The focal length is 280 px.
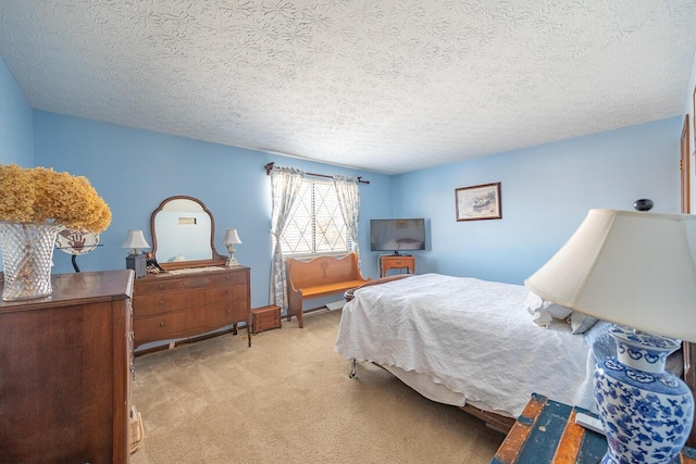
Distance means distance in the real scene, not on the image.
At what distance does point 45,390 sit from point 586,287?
158cm

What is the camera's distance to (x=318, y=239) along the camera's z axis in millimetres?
4688

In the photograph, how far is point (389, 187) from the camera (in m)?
5.80

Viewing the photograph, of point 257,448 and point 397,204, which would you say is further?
point 397,204

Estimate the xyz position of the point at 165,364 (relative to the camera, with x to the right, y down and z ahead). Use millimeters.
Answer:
(-1840, 1340, 2793)

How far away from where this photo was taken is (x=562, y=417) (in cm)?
103

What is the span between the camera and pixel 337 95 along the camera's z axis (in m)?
2.30

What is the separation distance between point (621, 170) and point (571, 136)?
67cm

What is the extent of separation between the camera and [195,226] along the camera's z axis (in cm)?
343

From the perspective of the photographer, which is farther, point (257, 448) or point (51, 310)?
point (257, 448)

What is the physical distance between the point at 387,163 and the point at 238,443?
4.17 metres

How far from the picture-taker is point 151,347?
3.08 m

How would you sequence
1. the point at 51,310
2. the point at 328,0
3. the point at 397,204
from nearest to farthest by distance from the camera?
the point at 51,310
the point at 328,0
the point at 397,204

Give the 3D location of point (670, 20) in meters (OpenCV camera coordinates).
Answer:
(1.76, -1.16, 1.51)

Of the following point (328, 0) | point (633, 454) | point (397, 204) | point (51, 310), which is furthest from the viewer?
point (397, 204)

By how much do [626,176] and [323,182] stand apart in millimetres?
3973

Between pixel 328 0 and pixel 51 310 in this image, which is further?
pixel 328 0

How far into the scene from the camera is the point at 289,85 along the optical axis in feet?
6.98

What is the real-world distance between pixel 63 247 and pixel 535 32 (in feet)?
12.4

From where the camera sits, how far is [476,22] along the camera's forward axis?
151cm

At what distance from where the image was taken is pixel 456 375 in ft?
5.95

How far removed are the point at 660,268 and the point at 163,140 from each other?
4.00 meters

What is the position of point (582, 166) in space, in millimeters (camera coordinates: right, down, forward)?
(3002, -836, 3543)
